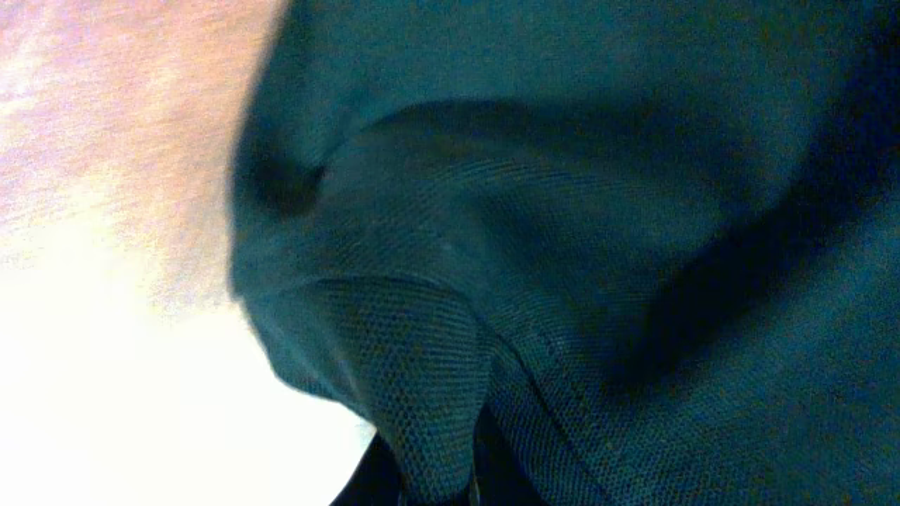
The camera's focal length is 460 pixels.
- Compared with the jaws, is the dark fabric at (x=567, y=196) on the left or the right? Answer in a sentence.
- Relative to my fingers, the dark fabric at (x=567, y=196) is on my right.
- Is the gripper going to be short of the dark fabric at (x=567, y=196) even after moving 7.2 centimeters in the direction it points? True or false?
- false
- Need the vertical delta between the gripper's pointing axis and the dark fabric at (x=567, y=196) in gripper coordinates. Answer in a sentence.
- According to the wrist camera, the dark fabric at (x=567, y=196) sits relative to the claw's center line at 3.3 centimeters up.
